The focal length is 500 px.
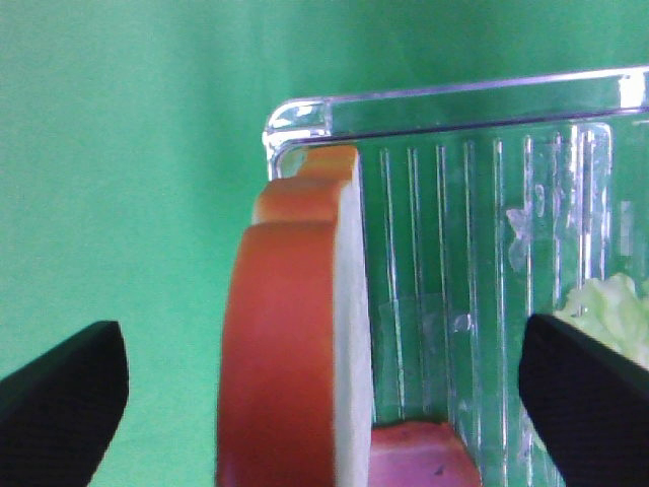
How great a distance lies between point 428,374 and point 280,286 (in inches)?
6.20

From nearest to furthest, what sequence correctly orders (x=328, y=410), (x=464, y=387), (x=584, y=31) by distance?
(x=328, y=410) → (x=584, y=31) → (x=464, y=387)

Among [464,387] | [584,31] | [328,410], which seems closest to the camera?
[328,410]

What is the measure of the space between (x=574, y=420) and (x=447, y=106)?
0.130m

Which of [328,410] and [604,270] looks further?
[604,270]

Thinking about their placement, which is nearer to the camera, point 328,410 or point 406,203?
point 328,410

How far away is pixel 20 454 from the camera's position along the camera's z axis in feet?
0.264

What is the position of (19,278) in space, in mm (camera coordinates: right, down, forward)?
(-134, 25, 224)

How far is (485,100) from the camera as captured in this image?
0.197m

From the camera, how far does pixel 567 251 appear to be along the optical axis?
0.207 meters

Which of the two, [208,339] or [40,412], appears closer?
[40,412]

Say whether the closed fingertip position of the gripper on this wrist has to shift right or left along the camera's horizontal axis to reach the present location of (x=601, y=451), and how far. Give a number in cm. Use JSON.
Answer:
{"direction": "right", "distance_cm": 5.1}

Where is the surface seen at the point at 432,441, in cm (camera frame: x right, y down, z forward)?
(4.8, 9.7, 22.1)

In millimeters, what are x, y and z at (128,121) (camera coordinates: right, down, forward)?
(-80, -41, 208)

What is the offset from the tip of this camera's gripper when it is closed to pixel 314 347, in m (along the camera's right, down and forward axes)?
(-0.001, -0.012, -0.042)

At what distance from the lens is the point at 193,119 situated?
0.676 feet

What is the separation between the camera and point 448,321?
0.705 feet

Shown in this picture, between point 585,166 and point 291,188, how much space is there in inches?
5.50

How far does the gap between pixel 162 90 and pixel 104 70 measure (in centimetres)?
2.5

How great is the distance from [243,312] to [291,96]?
13.7 centimetres

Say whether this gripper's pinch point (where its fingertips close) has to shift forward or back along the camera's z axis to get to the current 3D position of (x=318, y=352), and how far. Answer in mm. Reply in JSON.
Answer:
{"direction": "back", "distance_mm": 42}

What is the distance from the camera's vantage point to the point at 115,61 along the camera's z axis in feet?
0.669

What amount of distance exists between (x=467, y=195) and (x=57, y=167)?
17.2cm

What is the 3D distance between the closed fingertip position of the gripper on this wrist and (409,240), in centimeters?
9.9

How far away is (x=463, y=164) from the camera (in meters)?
0.202

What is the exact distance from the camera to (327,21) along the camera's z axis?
197mm

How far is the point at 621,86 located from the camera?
19.3 cm
